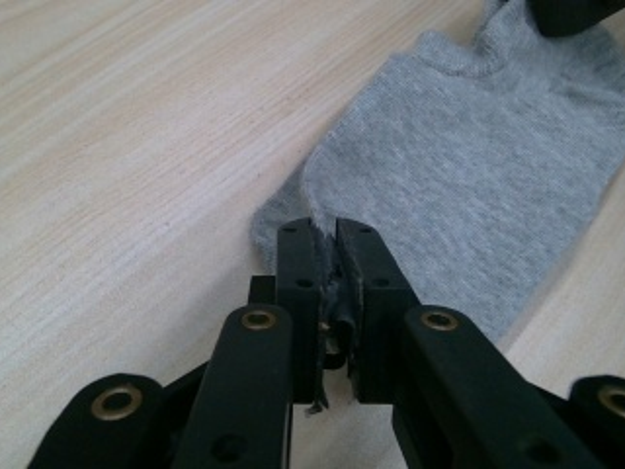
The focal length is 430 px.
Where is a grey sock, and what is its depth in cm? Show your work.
Pixel: (467, 159)
Endpoints: (361, 91), (565, 246)
Apparent span = √((565 - 361)² + (246 - 91)²) = 256 px
Physical span ≈ 8.0 cm
Depth = focal length · physical span / apparent span = 430 · 8.0 / 256 = 13.4 cm
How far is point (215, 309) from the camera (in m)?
0.123
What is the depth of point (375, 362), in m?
0.076
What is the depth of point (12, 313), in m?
0.117
